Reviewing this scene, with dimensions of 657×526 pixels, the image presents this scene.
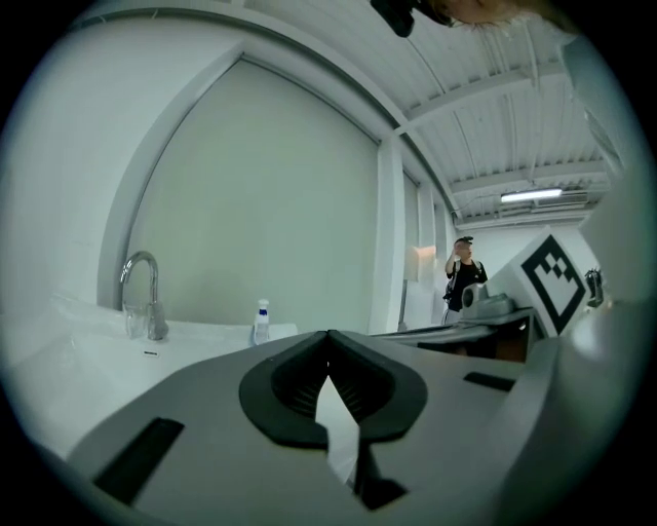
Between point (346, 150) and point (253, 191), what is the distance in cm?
85.1

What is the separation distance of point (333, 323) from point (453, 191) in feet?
9.029

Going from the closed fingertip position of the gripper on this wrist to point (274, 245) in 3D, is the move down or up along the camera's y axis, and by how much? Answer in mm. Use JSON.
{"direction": "up", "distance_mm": 125}

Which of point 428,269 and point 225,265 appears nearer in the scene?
point 225,265

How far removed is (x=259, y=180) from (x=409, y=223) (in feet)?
5.378

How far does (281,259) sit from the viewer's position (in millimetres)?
772

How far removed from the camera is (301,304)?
0.832m

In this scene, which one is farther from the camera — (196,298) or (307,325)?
(307,325)

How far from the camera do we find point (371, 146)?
4.276 feet

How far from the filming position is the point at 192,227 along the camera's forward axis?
525 mm

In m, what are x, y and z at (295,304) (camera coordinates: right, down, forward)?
(-0.165, 0.245, 0.809)

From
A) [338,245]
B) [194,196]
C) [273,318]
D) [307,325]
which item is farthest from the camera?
[338,245]

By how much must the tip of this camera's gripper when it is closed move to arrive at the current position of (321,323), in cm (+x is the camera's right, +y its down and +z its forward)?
(-3.2, 33.9, 80.1)

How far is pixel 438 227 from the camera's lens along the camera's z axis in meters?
2.226

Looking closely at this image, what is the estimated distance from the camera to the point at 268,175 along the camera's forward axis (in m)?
0.729

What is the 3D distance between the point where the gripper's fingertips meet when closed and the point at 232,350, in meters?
0.464

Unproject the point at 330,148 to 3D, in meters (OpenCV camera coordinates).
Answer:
(0.031, -0.805, 0.985)

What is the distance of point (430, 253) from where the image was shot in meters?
1.695

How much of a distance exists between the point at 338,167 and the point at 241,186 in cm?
69.3

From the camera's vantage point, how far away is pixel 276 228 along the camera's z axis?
758 millimetres

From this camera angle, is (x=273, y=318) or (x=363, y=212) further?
(x=363, y=212)

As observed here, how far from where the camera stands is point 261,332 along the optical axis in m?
0.454

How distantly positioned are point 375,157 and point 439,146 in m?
1.060

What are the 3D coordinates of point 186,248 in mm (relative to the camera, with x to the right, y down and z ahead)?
(-574, -46, 511)

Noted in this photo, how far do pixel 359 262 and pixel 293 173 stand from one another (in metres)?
0.748

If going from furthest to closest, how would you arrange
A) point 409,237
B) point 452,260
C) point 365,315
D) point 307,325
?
point 409,237 > point 452,260 > point 365,315 > point 307,325

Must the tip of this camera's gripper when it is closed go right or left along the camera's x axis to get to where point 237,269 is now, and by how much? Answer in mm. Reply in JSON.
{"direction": "left", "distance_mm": 404}
